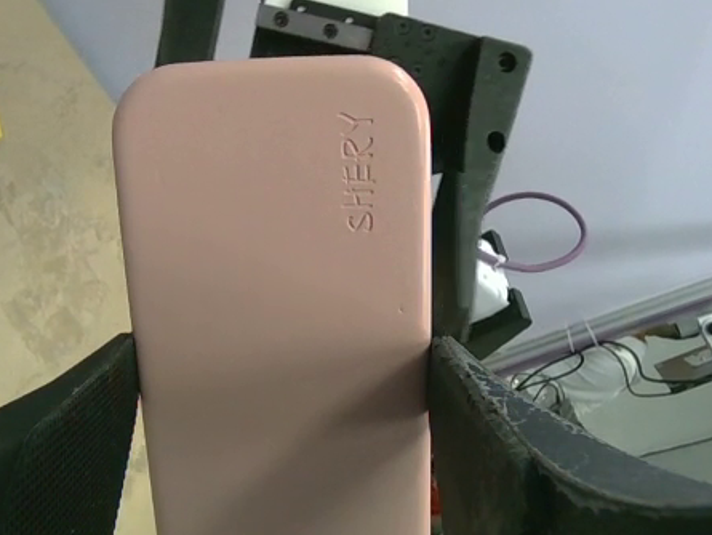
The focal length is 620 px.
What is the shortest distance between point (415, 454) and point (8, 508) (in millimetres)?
85

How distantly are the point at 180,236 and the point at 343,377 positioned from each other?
0.046 metres

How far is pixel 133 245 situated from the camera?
12.6cm

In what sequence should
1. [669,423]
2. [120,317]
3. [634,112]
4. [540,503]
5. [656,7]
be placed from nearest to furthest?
[540,503] < [120,317] < [656,7] < [634,112] < [669,423]

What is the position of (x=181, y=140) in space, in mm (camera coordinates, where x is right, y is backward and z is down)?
(-35, -122, -25)

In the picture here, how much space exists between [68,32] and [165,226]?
0.870 meters

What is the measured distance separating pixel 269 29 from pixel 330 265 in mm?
147

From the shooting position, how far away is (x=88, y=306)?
66.4 centimetres

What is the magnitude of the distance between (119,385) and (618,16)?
0.869 metres

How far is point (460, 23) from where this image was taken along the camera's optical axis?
82.1 cm

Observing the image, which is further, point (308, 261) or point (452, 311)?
point (452, 311)

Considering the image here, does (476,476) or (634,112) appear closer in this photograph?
(476,476)

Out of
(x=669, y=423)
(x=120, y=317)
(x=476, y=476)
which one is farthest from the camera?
(x=669, y=423)

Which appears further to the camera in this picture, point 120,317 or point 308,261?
point 120,317

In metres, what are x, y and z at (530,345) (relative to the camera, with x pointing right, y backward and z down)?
(0.294, -1.078, 0.131)

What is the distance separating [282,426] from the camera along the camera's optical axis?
5.37 inches

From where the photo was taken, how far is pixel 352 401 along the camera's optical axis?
0.447ft

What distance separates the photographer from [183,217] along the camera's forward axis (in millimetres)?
126

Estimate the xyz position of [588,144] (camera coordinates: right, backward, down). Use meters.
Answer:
(0.332, -0.903, -0.176)

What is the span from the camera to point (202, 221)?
0.414 ft

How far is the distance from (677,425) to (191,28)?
11.933 feet

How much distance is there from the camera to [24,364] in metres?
0.560

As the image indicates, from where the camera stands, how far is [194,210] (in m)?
0.126
